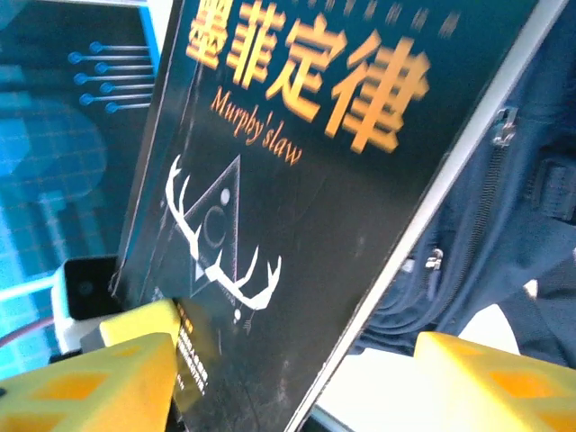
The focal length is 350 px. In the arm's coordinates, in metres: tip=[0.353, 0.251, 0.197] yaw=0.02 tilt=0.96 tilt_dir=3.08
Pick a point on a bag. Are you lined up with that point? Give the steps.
Bag: pixel (531, 180)
Going straight down, the gripper lands at: (331, 331)
Error right in the image ~ -0.010 m (measured parallel to the ground, though from here the point appears right of the landing spot)
Error up in the image ~ 0.019 m
Image right, in the arm's axes = (cos(yaw), sin(yaw)) = (cos(0.02), sin(0.02)) = (1.000, 0.020)
Image up, in the arm's axes = (-sin(yaw), cos(yaw)) = (-0.020, 1.000)
Move = error right * image right + error up * image up = -0.010 * (1.000, 0.020) + 0.019 * (-0.020, 1.000) = (-0.010, 0.019) m
New position = tip + move = (0.353, 0.251) + (-0.010, 0.019) = (0.343, 0.270) m
Length of the move = sqrt((-0.010)**2 + 0.019**2) = 0.021 m
Lined up (within 0.02 m)? 0.021 >= 0.02, so no
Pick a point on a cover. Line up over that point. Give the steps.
Cover: pixel (288, 180)
Going straight down, the gripper lands at: (331, 331)
Error right in the image ~ -0.027 m
Error up in the image ~ 0.038 m
Image right, in the arm's axes = (cos(yaw), sin(yaw)) = (cos(0.02), sin(0.02)) = (1.000, 0.020)
Image up, in the arm's axes = (-sin(yaw), cos(yaw)) = (-0.020, 1.000)
Move = error right * image right + error up * image up = -0.027 * (1.000, 0.020) + 0.038 * (-0.020, 1.000) = (-0.028, 0.037) m
New position = tip + move = (0.353, 0.251) + (-0.028, 0.037) = (0.325, 0.288) m
Length of the move = sqrt((-0.028)**2 + 0.037**2) = 0.046 m
Lined up before the move (within 0.02 m)? 0.046 >= 0.02, so no
